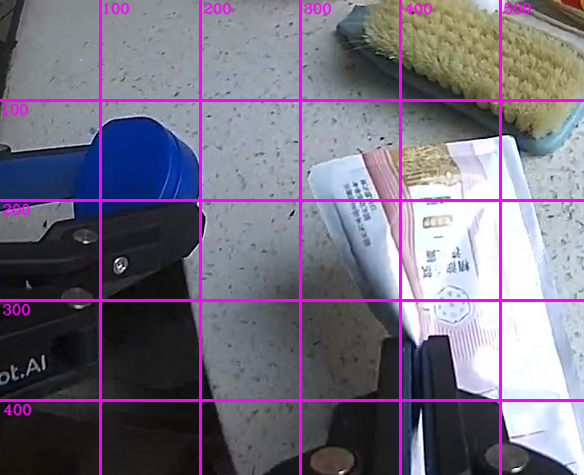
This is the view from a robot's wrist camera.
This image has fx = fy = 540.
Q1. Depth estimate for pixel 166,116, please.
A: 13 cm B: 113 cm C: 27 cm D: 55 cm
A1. C

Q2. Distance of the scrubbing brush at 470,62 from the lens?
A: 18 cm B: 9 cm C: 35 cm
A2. A

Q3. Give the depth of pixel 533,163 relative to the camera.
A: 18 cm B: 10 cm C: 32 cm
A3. A

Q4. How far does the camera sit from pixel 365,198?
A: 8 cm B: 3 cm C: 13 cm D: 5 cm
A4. C

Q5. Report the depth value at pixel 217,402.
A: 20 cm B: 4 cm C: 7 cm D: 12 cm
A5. A

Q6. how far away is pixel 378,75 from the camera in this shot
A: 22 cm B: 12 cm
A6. A

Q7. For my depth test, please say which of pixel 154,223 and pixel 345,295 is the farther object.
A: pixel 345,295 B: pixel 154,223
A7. A

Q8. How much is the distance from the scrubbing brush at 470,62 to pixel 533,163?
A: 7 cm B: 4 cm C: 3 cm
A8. B

